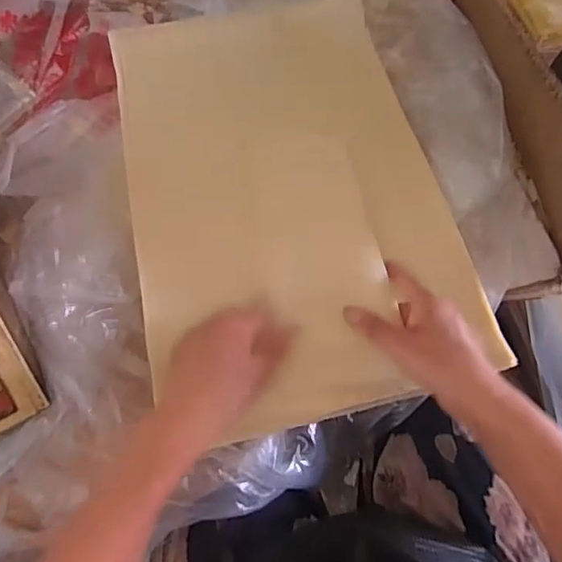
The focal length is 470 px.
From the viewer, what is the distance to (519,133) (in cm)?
55.0

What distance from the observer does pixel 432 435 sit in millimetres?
496

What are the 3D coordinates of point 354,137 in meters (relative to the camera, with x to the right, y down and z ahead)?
(0.079, -0.159, 0.499)

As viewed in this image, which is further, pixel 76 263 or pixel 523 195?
pixel 523 195

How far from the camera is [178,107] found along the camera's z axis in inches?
20.58

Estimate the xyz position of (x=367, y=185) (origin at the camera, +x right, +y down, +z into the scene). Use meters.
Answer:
(0.088, -0.102, 0.482)

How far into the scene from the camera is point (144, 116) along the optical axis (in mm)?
513

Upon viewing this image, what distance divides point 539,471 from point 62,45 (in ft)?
2.150

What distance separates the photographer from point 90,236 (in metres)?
0.449

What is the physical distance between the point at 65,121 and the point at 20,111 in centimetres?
7.1

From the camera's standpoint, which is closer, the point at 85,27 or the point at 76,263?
the point at 76,263

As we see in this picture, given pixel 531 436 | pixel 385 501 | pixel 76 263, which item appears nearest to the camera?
pixel 531 436

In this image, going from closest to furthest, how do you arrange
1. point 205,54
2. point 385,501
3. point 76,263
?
point 76,263 → point 385,501 → point 205,54

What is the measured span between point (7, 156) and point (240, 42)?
302 millimetres

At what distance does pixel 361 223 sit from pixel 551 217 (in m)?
0.230

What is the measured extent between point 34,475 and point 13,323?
0.125 metres

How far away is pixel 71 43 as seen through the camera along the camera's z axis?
1.835ft

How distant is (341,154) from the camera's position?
0.497 meters

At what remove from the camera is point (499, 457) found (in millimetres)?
357

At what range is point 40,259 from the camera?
42.5 centimetres

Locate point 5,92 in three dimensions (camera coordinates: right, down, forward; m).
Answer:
(-0.346, -0.237, 0.548)

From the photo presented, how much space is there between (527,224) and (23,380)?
1.745ft

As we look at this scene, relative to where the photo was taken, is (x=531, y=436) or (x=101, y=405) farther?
(x=101, y=405)
